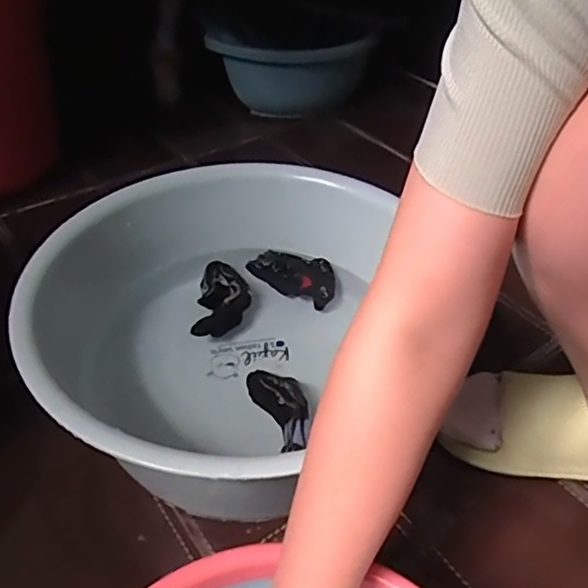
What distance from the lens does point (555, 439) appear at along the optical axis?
509mm

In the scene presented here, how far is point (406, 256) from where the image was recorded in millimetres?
291

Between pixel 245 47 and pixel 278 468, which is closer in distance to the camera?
pixel 278 468

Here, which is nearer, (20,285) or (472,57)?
(472,57)

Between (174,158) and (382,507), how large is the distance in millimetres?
766

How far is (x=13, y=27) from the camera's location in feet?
2.433

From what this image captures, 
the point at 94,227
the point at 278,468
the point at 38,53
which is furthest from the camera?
the point at 38,53

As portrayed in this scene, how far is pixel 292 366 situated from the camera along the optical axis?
594 millimetres

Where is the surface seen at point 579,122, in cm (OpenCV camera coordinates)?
(12.2, -7.3, 24.8)

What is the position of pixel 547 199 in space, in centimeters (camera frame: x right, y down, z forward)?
(11.4, -4.2, 26.2)

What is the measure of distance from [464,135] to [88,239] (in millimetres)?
409

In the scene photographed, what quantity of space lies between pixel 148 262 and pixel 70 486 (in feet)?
0.885

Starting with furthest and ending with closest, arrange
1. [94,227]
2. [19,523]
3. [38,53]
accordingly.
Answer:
[38,53], [19,523], [94,227]

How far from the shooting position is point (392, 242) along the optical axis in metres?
0.305

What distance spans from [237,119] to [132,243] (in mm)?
533

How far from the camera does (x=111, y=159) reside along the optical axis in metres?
1.002

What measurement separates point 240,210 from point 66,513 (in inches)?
15.52

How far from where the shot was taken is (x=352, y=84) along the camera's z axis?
41.59 inches

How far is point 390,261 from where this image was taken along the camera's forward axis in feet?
0.989

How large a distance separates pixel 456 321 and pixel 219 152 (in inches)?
30.58

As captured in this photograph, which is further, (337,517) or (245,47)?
(245,47)

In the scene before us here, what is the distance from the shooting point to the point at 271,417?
1.732ft

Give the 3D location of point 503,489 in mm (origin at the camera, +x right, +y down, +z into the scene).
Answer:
(196, 183, 543)
